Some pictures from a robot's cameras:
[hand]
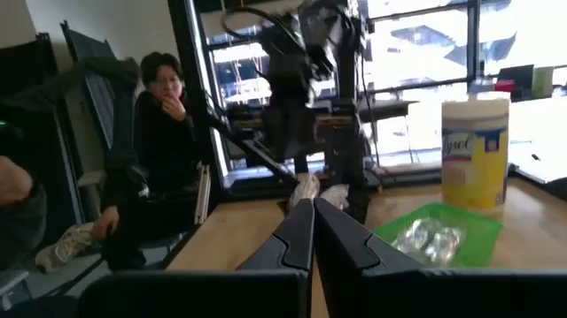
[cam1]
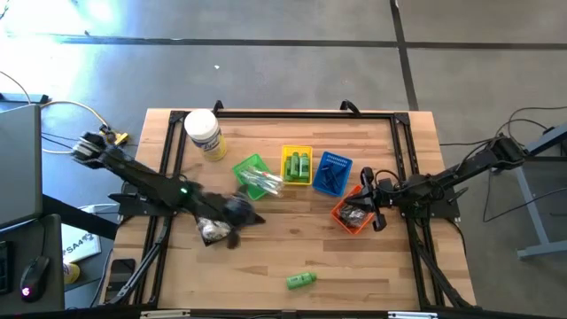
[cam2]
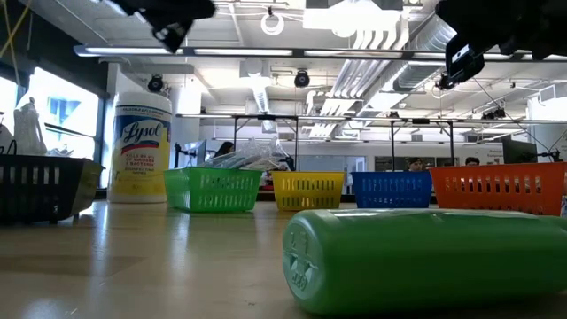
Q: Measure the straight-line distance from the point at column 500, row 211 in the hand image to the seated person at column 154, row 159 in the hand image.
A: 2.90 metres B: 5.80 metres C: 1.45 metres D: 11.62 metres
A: C
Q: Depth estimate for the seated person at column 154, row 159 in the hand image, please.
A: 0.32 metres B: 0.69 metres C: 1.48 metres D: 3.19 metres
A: C
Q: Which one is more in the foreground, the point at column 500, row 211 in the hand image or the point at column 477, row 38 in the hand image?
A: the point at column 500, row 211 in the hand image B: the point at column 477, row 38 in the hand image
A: A
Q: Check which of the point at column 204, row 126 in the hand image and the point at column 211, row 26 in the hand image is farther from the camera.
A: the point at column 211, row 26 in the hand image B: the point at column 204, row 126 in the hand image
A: A
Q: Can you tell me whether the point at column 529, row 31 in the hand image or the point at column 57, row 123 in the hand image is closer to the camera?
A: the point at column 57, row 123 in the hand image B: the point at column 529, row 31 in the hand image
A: A
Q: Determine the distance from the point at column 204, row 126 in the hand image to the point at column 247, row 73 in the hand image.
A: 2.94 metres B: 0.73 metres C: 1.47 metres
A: A
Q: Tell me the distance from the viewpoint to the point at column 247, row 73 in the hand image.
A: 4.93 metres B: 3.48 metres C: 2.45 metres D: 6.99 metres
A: B
